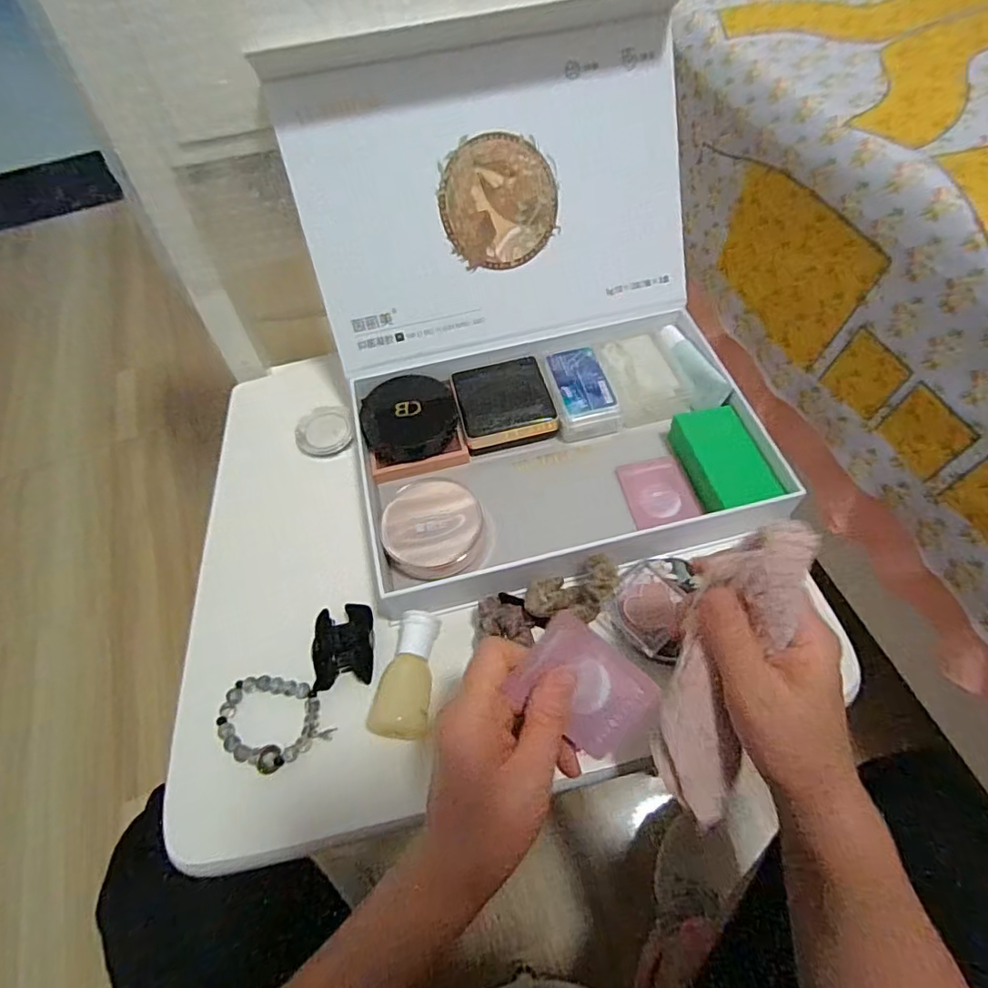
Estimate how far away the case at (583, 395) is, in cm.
45.7
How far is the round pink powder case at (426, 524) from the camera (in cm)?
39.9
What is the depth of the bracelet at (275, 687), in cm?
35.5
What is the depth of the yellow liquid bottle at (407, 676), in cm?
35.5
